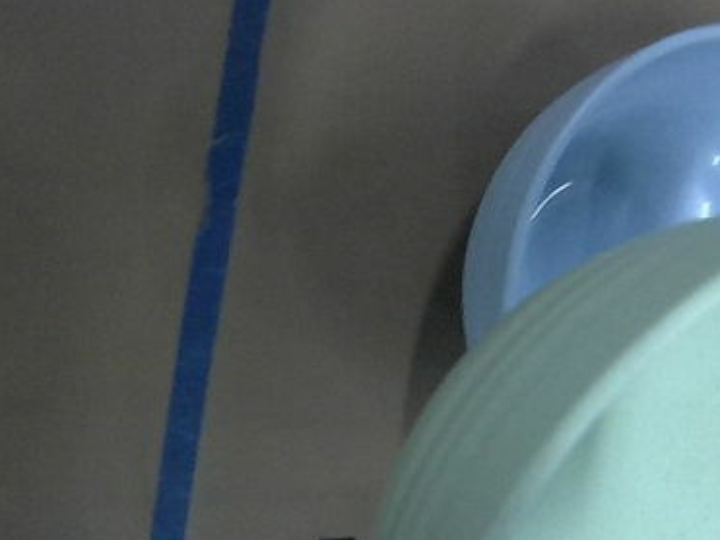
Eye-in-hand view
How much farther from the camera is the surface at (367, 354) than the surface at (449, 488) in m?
About 0.143 meters
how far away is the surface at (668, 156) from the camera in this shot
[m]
About 0.277 meters
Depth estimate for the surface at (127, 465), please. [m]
About 0.237 meters
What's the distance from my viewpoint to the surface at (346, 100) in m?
About 0.251 meters
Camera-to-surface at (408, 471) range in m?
About 0.133 meters
